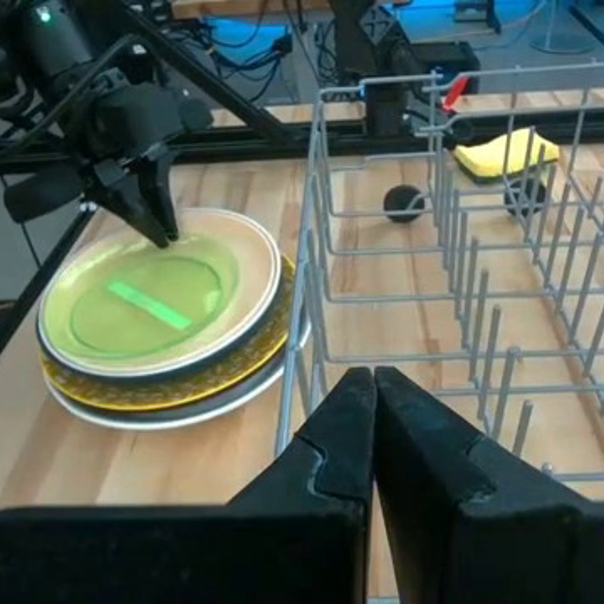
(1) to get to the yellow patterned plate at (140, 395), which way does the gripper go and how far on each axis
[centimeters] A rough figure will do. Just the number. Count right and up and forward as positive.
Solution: (-15, -14, 23)
